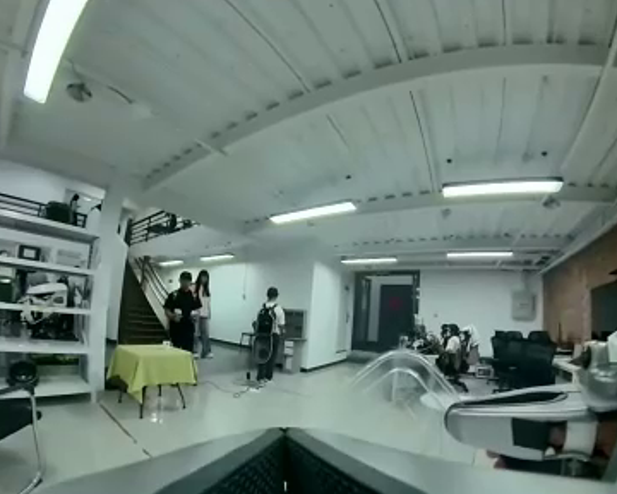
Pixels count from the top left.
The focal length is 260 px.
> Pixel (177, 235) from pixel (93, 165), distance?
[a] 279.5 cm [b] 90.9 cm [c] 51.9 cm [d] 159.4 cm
a
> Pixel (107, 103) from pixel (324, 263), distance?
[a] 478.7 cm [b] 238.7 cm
a
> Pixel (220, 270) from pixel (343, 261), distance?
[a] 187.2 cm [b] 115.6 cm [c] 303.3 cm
c
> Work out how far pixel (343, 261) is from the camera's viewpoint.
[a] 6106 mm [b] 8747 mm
a
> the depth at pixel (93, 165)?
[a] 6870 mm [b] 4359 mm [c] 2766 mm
c
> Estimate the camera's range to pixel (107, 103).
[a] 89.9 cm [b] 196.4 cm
b
